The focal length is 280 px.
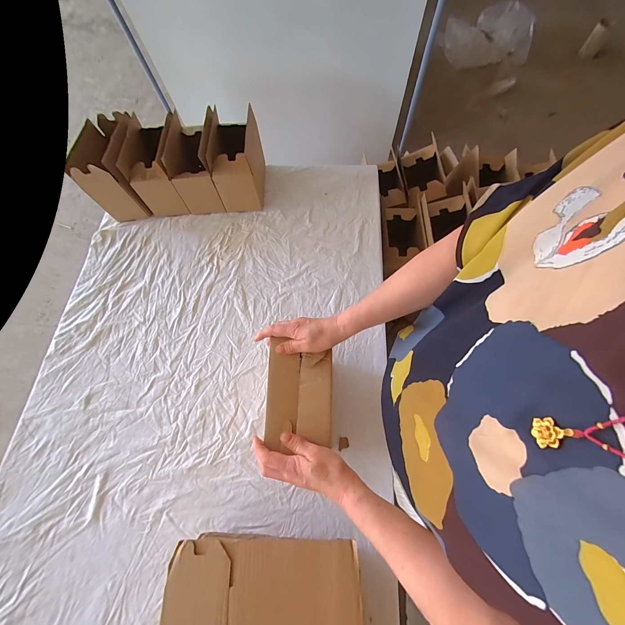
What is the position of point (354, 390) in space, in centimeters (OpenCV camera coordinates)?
(9.7, 18.2, 64.9)

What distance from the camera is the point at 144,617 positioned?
1.631ft

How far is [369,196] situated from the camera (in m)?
0.840

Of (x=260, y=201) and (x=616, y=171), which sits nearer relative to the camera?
(x=616, y=171)

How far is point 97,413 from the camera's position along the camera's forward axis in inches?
25.10

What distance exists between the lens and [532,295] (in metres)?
0.197

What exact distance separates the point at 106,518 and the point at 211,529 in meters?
0.216

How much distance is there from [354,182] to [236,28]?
0.521m

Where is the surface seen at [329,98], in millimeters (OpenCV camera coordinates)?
(56, -705, 924)

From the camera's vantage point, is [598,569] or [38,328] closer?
[598,569]

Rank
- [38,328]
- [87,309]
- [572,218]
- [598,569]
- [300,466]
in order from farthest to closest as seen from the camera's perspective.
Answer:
1. [38,328]
2. [87,309]
3. [300,466]
4. [572,218]
5. [598,569]

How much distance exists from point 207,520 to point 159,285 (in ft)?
1.855

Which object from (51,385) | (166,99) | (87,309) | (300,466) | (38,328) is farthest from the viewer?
(38,328)

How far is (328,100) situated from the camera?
3.050ft

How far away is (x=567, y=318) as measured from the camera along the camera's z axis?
16.6 centimetres

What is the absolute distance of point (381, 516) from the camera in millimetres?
337

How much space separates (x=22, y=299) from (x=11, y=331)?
0.184 meters

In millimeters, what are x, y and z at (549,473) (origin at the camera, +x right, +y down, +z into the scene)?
(138, 94, 163)

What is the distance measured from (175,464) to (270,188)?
0.773m

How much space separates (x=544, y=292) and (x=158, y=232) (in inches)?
35.91

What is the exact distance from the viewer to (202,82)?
1022 millimetres

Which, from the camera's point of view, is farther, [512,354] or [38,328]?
[38,328]

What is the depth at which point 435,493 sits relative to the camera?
27.1 cm
